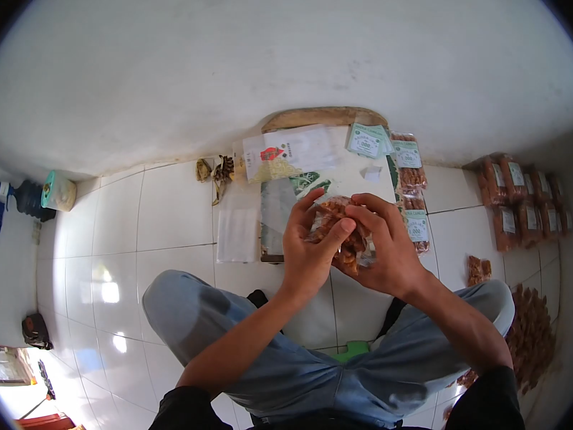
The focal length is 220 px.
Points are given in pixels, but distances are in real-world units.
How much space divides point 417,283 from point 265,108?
0.580 meters

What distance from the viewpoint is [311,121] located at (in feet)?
2.025

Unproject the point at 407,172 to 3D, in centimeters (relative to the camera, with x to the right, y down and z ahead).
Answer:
(38.2, -13.8, 60.7)

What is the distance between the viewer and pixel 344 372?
1.231 ft

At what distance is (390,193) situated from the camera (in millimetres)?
555

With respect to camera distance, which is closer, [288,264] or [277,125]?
[288,264]

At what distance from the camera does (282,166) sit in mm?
597

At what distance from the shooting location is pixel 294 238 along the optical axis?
279 millimetres

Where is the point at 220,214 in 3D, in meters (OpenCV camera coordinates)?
(-0.242, -0.003, 0.781)

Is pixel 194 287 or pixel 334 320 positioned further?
pixel 334 320

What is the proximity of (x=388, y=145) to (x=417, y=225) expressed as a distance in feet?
0.851

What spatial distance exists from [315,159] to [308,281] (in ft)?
1.373

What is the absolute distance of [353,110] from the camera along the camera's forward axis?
1.846 feet

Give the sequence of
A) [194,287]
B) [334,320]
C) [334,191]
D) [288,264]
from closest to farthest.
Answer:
[288,264], [194,287], [334,191], [334,320]

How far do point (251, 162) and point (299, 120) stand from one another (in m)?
0.192

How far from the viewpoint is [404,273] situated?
237 mm

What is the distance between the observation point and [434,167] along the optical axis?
77.0cm

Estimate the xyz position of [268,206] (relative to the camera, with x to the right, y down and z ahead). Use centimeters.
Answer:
(-4.8, -2.2, 59.0)

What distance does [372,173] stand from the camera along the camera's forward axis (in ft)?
1.879

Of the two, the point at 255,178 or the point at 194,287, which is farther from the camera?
the point at 255,178

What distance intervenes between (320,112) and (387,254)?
491mm

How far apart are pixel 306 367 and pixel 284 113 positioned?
65.2 centimetres

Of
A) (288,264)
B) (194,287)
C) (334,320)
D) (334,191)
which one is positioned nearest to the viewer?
(288,264)
